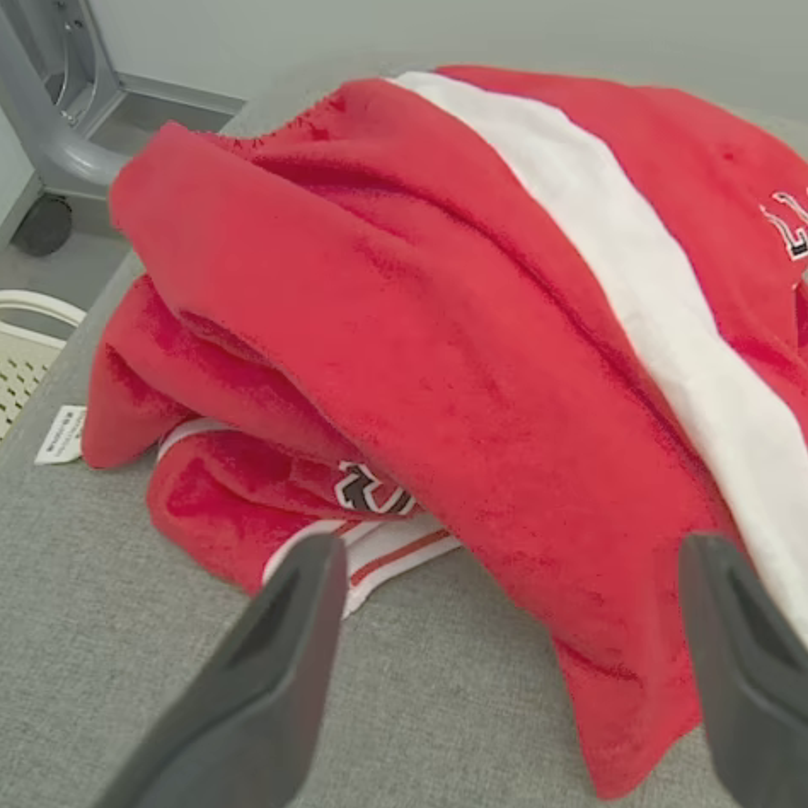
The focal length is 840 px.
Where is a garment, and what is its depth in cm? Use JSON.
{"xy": [476, 336], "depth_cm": 20.1}
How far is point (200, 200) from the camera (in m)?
0.23
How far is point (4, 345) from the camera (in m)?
0.62
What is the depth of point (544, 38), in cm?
67.0
